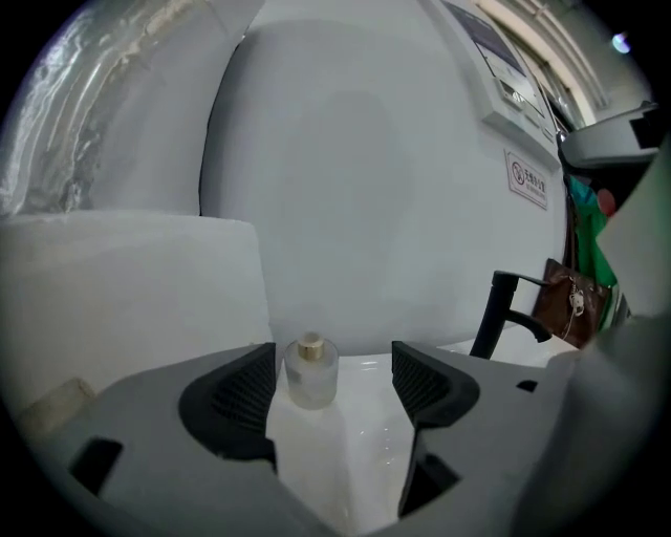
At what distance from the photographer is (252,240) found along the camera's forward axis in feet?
0.70

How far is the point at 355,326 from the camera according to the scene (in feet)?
0.97

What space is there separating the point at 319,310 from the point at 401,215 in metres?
0.22

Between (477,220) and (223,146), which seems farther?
(477,220)

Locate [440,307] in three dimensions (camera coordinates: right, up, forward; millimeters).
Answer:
(222, -85, 294)

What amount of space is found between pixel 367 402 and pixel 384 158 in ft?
1.35

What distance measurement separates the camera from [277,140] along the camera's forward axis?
221mm

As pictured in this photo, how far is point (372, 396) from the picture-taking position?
22.0 cm

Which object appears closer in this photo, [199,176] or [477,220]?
[199,176]

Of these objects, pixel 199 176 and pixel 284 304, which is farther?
pixel 284 304

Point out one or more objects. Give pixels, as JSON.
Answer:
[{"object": "tap", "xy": [498, 316]}, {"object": "small frosted glass bottle", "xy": [311, 372]}]

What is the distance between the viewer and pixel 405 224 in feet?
0.84

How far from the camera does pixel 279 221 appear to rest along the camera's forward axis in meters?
0.25

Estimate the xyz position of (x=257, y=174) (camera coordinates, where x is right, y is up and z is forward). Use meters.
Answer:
(-0.133, 0.158, 0.231)

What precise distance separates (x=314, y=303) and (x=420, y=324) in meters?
0.23

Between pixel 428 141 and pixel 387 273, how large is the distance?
0.27 metres

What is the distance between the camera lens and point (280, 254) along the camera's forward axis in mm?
260

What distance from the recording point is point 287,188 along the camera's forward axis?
9.39 inches
